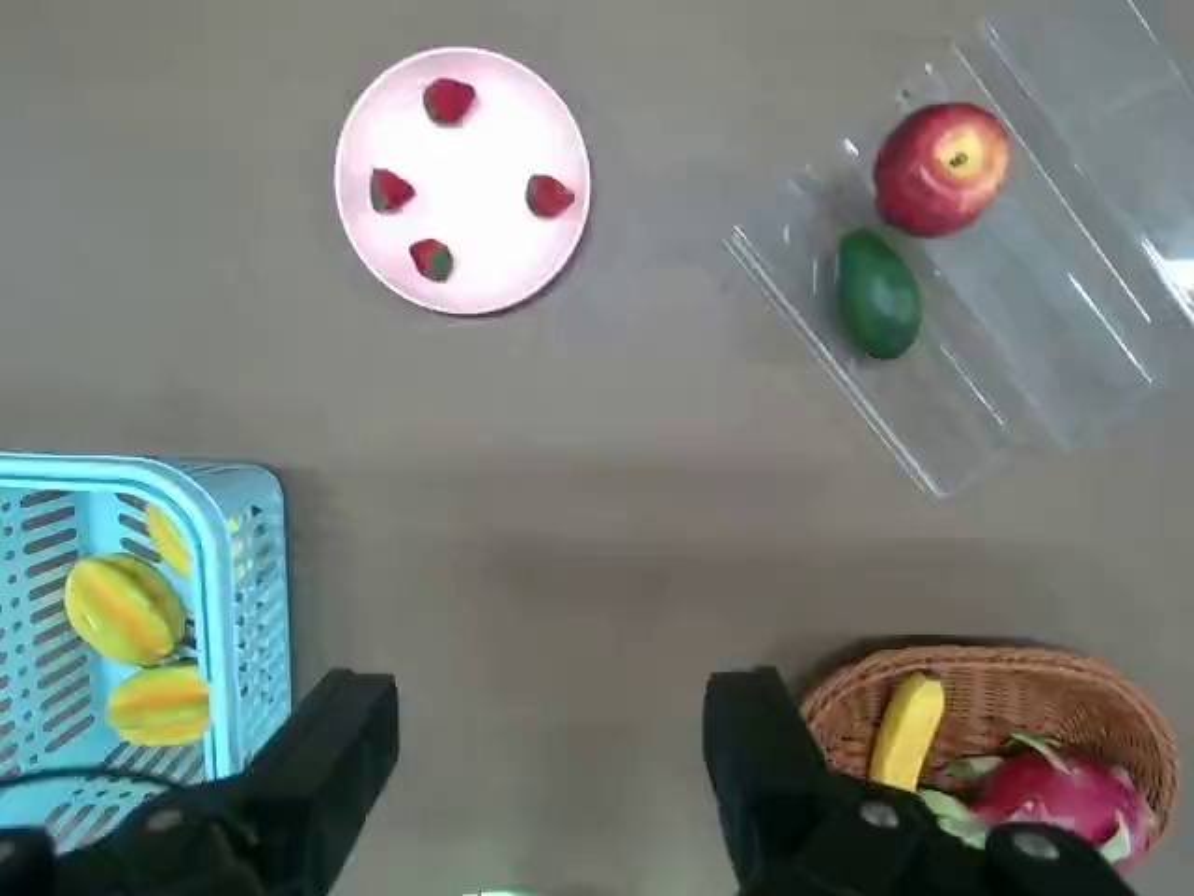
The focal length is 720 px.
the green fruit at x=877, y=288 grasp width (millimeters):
54
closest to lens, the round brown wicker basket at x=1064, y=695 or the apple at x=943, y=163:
apple
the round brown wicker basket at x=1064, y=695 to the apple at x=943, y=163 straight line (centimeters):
49.0
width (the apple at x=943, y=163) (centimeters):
7.6
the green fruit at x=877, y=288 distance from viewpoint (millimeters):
516
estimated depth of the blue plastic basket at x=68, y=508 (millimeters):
593
